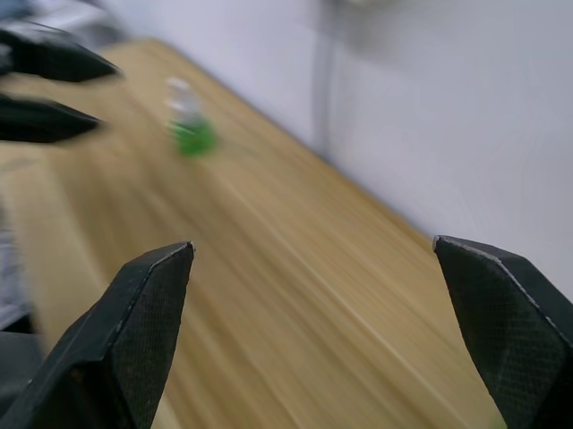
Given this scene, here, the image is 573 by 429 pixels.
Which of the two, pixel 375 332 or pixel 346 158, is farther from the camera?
pixel 346 158

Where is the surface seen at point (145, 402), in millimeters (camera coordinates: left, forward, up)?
(28, 68, -37)

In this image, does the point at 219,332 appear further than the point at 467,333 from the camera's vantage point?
Yes

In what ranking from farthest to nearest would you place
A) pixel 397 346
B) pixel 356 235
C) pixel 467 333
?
pixel 356 235, pixel 397 346, pixel 467 333

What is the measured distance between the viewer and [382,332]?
25.2 cm

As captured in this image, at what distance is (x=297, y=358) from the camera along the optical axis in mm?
239

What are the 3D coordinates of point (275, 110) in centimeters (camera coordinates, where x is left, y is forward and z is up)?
(1.4, 41.2, 12.2)

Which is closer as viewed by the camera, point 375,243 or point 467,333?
point 467,333

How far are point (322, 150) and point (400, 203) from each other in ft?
0.340

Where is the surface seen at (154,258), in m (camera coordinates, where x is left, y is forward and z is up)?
(0.031, 0.082, -0.010)

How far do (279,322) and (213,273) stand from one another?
6.5 cm

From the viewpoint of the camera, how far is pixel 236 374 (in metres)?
0.230

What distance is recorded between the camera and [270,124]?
1.315 feet

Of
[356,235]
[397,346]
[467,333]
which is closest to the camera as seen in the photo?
[467,333]

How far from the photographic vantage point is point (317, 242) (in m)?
0.297

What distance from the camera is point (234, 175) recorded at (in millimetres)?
346

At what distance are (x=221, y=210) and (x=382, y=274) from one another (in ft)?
0.490

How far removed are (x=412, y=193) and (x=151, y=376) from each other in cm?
27.1

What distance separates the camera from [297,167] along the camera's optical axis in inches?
13.90

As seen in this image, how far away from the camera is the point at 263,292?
0.268m

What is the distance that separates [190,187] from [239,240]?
8.1 centimetres

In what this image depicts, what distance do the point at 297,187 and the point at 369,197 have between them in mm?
68

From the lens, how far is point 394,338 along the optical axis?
0.250 metres
